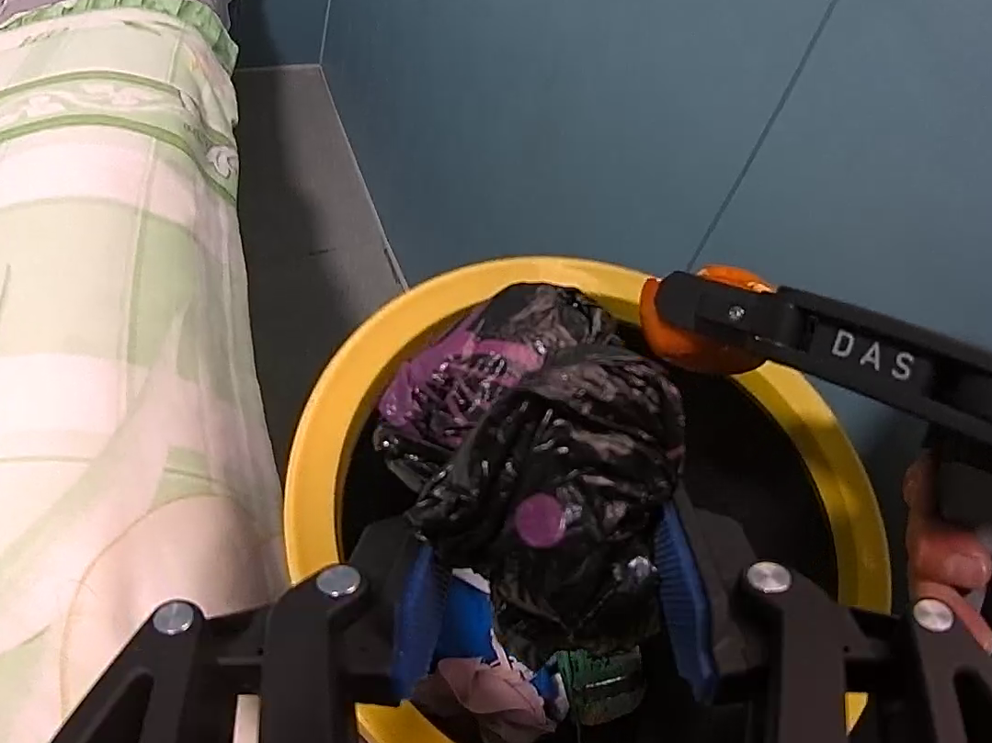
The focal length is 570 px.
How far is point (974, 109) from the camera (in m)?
0.213
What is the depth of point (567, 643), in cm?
9.6
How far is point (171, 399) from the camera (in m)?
0.220
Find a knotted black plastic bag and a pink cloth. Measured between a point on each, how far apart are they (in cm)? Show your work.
Knotted black plastic bag: at (559, 486), depth ~ 8.6 cm
Pink cloth: at (507, 710), depth ~ 28.3 cm
Offset in the image plane ~ 20.4 cm
Depth offset = 28.3 - 8.6 = 19.7 cm
Straight-line distance = sqrt(offset in the image plane**2 + depth offset**2) = sqrt(20.4**2 + 19.7**2) = 28.4 cm
